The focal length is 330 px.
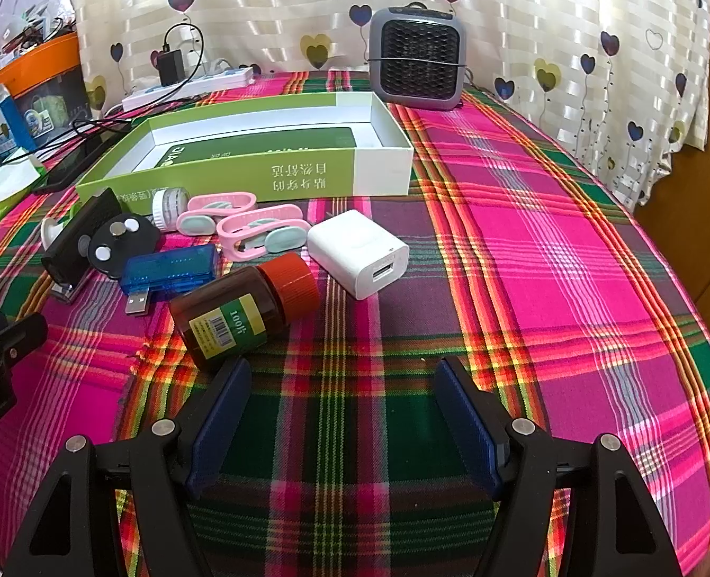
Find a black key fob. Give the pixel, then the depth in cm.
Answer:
(123, 241), 15.1 cm

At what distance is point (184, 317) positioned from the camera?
0.330 feet

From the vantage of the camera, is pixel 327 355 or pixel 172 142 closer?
pixel 327 355

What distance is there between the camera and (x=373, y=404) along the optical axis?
0.115 metres

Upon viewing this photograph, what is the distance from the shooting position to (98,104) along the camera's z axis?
1.355ft

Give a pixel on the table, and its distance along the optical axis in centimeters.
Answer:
(581,262), 17.3 centimeters

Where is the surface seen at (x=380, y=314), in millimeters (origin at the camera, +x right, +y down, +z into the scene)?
(12, 12, 144)

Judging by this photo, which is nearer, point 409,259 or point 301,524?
point 301,524

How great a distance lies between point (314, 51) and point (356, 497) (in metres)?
0.663

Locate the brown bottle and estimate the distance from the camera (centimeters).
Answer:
[237, 313], 10.9 centimeters

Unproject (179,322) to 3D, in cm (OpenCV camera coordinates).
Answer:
(-6.0, 1.2, 10.0)

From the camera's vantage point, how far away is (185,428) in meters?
0.070

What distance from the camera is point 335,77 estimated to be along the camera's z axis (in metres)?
0.486

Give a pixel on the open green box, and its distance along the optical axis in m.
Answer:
(258,156), 0.174 m

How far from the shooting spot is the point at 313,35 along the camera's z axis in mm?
470

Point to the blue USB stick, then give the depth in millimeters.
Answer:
[168, 273], 137 millimeters

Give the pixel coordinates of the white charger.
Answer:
(359, 252)

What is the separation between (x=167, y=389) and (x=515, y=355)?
14.9 centimetres

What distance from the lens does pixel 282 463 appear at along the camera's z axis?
0.322ft

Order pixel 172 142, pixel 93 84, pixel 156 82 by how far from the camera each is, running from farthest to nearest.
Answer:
pixel 156 82, pixel 93 84, pixel 172 142

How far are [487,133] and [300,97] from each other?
207 mm

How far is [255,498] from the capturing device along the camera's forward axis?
0.291 feet
